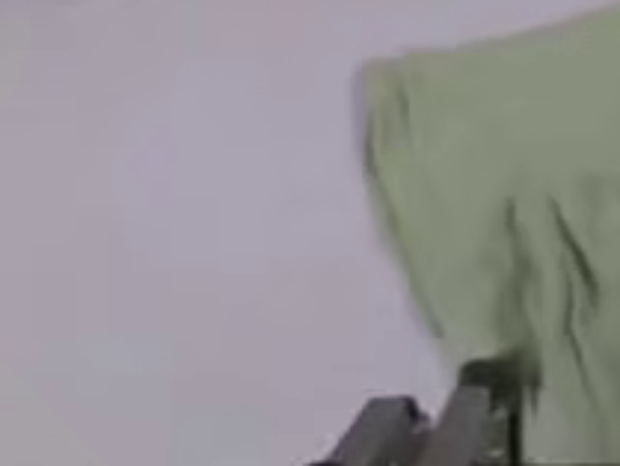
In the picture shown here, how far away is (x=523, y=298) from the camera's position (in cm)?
34.1

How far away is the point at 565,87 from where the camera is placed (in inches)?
16.67

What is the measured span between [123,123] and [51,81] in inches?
2.82

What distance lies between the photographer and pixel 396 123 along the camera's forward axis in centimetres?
44.1

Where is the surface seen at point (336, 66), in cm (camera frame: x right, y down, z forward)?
(1.4, -8.2, 49.0)

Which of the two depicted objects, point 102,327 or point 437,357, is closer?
point 437,357

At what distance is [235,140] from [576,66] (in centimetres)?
16.0

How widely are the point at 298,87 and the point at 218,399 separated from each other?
18.2cm

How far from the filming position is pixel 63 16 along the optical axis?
0.611 m

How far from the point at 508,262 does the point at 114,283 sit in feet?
0.524

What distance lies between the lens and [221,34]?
0.547m

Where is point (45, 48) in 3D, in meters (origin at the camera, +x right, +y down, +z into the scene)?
(-0.141, -0.103, 0.585)

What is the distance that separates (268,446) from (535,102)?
0.616 ft

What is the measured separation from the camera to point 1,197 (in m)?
0.488

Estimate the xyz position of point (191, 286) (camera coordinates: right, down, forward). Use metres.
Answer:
(-0.043, 0.020, 0.404)

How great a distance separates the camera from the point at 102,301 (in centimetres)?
41.3

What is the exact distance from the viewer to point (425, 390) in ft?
1.080

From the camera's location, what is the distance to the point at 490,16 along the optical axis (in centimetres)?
48.5

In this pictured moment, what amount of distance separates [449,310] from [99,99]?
255 millimetres
